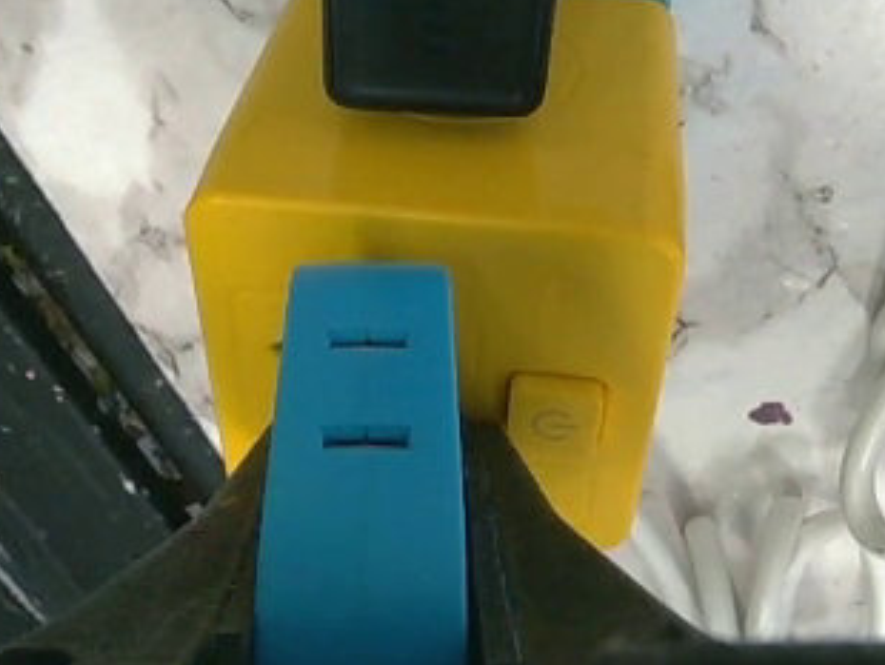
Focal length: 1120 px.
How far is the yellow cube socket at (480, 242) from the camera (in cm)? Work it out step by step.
Real size ≈ 5.7 cm
Endpoints: (200, 183), (680, 285)
Size in the image = √((680 - 200)² + (285 - 183)²) = 491 px
Distance = focal length · real size / size in the image = 1120 · 5.7 / 491 = 13.0 cm
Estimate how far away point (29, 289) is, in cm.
28.3
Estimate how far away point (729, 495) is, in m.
0.279
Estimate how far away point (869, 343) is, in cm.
24.1
